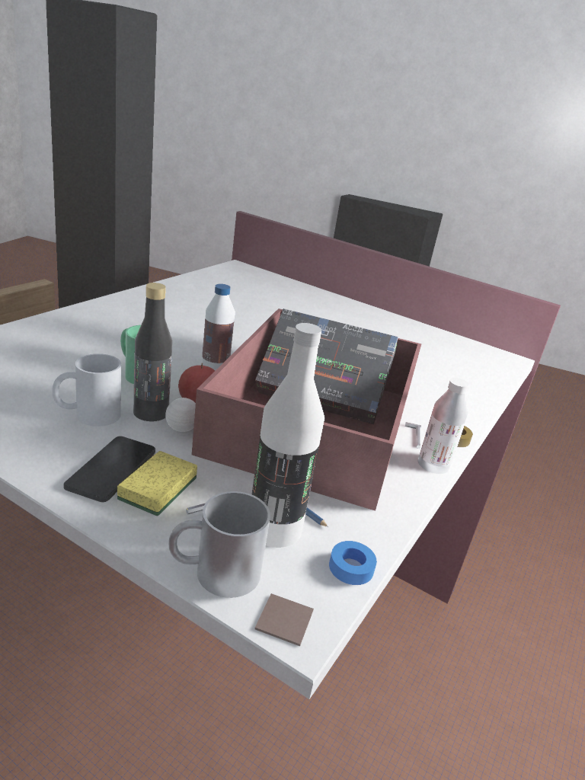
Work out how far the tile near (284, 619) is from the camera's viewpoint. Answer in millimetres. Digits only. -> 690
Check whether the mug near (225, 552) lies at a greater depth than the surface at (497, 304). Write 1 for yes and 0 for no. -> 0
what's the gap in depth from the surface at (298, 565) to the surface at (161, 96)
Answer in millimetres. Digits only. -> 3078
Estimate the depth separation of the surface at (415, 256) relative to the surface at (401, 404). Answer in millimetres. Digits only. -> 2605
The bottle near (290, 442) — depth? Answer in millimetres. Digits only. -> 717
